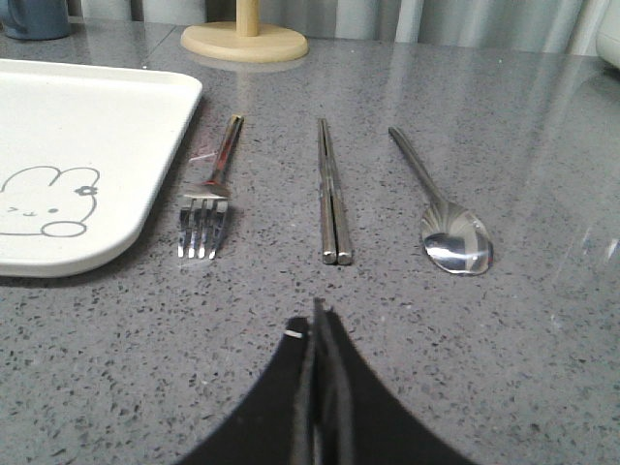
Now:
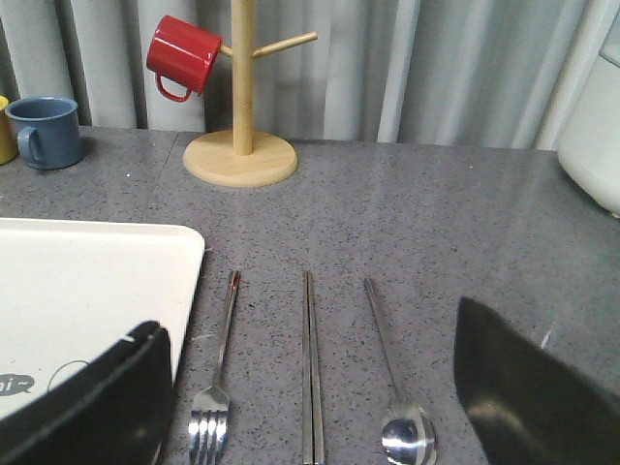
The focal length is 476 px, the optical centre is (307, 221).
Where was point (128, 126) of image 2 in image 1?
[122, 18]
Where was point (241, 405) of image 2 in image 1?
[245, 211]
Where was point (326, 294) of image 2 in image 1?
[345, 137]
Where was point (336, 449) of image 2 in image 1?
[364, 249]
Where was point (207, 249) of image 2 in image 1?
[206, 99]
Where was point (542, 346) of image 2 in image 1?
[606, 183]
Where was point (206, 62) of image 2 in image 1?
out of view
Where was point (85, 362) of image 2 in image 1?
[53, 168]
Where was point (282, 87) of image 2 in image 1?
out of view
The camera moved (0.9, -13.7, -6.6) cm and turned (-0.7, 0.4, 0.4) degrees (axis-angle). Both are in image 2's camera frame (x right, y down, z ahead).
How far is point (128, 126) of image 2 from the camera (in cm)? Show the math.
Same point in image 1: (122, 18)
Lens distortion: small
With the camera's turn undone = (122, 18) rotated by (0.7, -0.4, -0.4) degrees = (116, 12)
Disparity in y = 12 − 126 = -114 px
Pixels from centre = 12 − 221 = -209 px
Depth = (focal length × move down − pixels from centre × move ahead) / disparity = (476 × (-13.7) − (-209) × (-6.6)) / (-114) = (-6521.2 − 1379.4) / (-114) = -7900.6 / (-114) = 69.3 cm
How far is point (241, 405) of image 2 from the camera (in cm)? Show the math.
Same point in image 1: (245, 211)
Lens distortion: small
With the camera's turn undone = (245, 211) rotated by (0.7, -0.4, -0.4) degrees = (242, 206)
Disparity in y = 206 − 405 = -199 px
Pixels from centre = 206 − 221 = -15 px
Depth = (focal length × move down − pixels from centre × move ahead) / disparity = (476 × (-13.7) − (-15) × (-6.6)) / (-199) = (-6521.2 − 99) / (-199) = -6620.2 / (-199) = 33.3 cm
